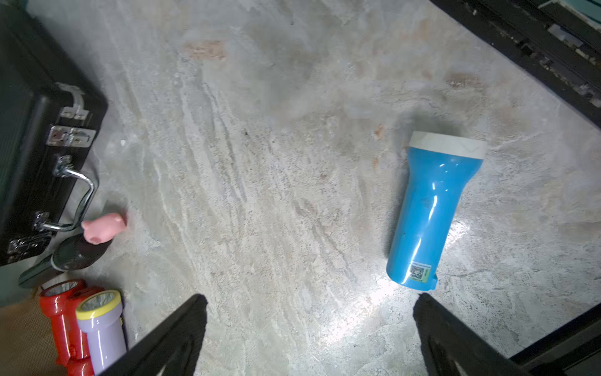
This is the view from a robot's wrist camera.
[request] If the gripper was sweeping rightward in the camera view to line up with the blue flashlight near (445, 158) and stopped now, which describes its error, overshot or stopped short?
[reply] stopped short
[request] Moving the blue flashlight near (445, 158) the least distance sideways to touch a side border, which border, left or right, would it touch?
[reply] right
[request] Of the right or left border of the picture, which does the black case near (57, 93) sit nearer to?
[reply] left
